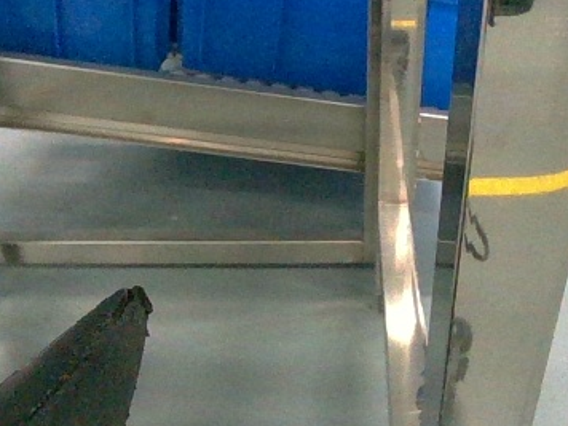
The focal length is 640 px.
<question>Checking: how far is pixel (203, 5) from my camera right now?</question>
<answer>32.6 in.</answer>
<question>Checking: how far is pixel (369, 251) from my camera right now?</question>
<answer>36.1 in.</answer>
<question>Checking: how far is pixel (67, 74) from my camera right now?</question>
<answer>33.4 in.</answer>
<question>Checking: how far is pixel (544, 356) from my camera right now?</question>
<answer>9.2 in.</answer>
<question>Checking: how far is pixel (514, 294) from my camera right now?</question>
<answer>8.5 in.</answer>
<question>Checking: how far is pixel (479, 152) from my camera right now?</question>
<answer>7.3 in.</answer>
